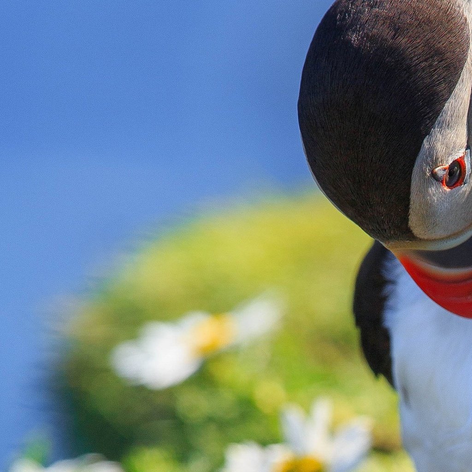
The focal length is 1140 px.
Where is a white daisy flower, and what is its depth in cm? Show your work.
Location: (191, 342)
Edge pixels: (115, 371), (281, 307)
Size in the image = sqrt((281 - 115)^2 + (371 - 307)^2) = 178 px
Actual size ≈ 4.3 cm
Distance = focal length * actual size / size in the image = 1140 * 4.3 / 178 = 27.5 cm
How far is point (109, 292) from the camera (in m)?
0.362
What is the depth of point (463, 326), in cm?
19.4
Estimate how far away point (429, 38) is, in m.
0.159
